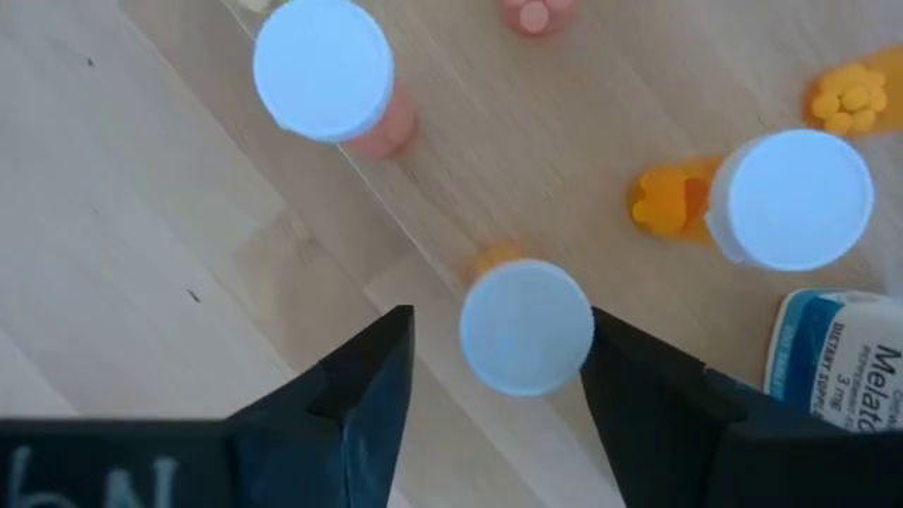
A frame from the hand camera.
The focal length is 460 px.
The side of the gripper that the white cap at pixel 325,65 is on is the left.
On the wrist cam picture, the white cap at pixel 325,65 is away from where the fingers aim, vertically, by 6cm up.
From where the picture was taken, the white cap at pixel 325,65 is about 8cm away.
